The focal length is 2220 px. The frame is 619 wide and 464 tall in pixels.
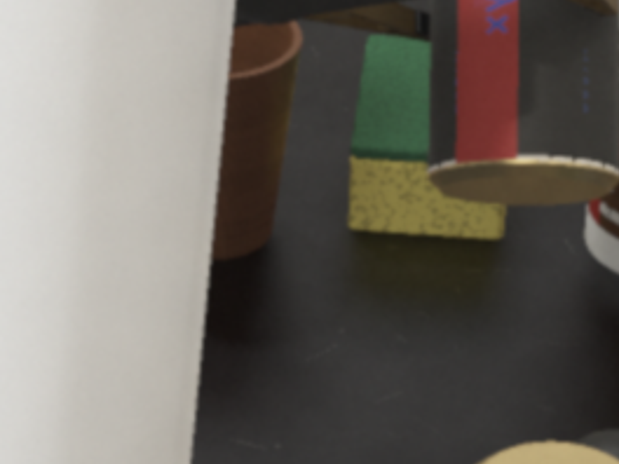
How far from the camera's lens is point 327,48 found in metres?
1.038

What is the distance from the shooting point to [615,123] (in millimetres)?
751

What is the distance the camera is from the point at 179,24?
438 millimetres

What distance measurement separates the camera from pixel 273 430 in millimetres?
795

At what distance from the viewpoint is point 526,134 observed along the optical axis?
0.732 meters

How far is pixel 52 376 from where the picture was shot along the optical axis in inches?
17.98

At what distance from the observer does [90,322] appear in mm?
454

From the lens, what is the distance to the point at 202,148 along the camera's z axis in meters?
0.457

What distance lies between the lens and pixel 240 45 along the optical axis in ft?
2.928
